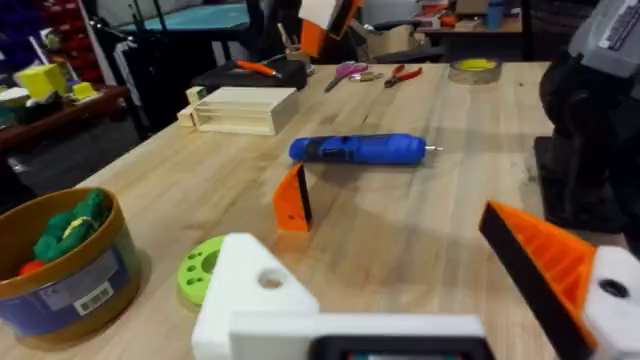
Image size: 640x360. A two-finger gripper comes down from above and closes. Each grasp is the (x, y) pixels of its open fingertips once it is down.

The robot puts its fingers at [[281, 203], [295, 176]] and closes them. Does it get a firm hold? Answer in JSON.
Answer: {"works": true}

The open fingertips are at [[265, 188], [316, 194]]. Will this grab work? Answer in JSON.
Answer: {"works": true}

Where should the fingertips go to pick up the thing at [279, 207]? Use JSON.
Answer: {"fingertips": [[266, 190], [317, 191]]}

